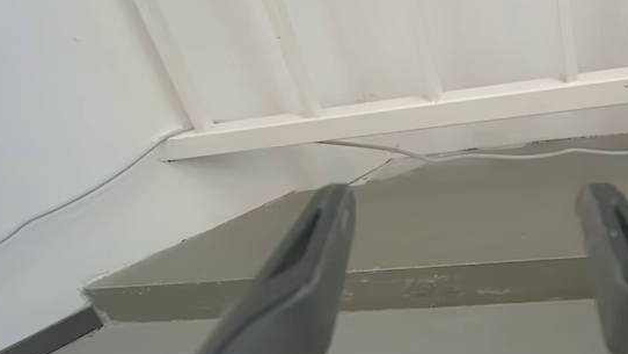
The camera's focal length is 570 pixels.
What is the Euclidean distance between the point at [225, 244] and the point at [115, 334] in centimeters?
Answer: 22.0 centimetres
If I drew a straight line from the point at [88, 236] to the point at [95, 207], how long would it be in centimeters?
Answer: 5.0 centimetres
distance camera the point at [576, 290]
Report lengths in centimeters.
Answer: 68.5 centimetres
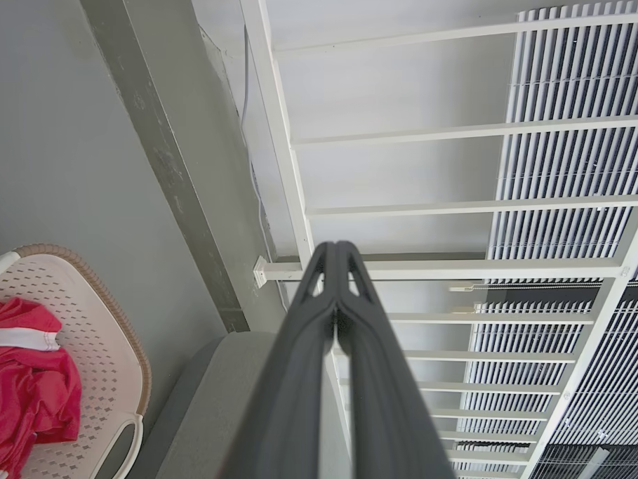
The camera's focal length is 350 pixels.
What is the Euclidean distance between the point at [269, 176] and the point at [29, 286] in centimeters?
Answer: 72.8 centimetres
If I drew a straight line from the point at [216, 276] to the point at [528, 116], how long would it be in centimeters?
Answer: 79.4 centimetres
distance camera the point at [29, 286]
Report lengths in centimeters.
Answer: 39.5 centimetres
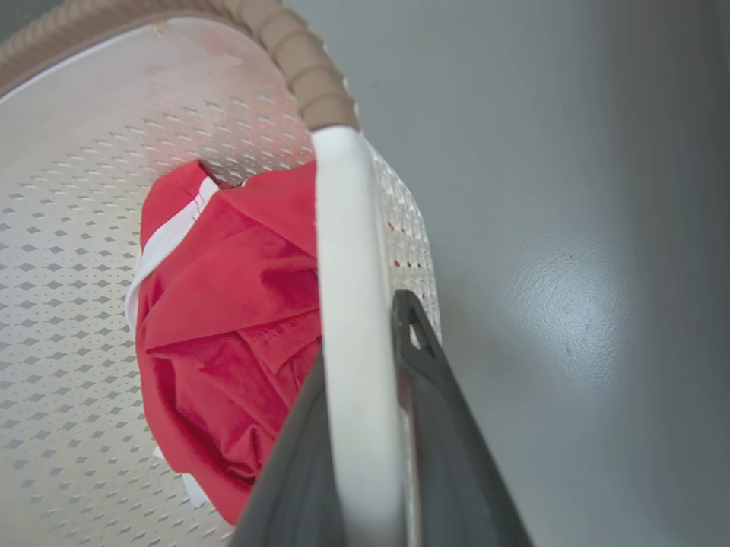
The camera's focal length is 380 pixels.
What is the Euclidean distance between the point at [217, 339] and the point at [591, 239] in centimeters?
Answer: 19.6 centimetres
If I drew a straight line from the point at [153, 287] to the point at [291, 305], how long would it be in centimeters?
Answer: 7.8 centimetres
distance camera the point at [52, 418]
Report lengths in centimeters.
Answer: 19.2 centimetres
